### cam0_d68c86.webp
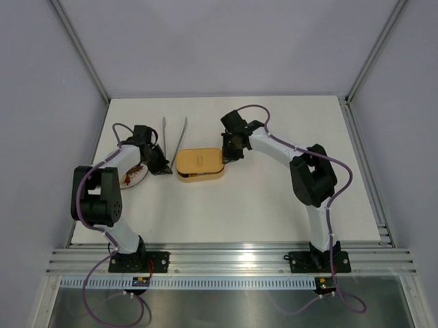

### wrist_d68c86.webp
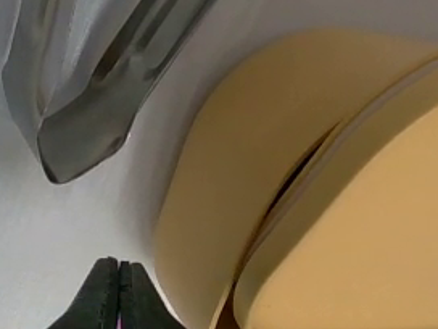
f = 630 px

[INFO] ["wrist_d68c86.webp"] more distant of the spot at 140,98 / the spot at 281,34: spot at 281,34
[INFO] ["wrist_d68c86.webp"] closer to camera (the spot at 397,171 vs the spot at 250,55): spot at 397,171
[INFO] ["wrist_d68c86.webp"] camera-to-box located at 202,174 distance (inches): 6.2
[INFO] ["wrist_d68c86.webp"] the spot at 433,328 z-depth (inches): 8.2
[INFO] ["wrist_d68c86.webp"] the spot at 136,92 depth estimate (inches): 5.8
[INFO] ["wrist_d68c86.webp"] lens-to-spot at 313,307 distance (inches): 6.3
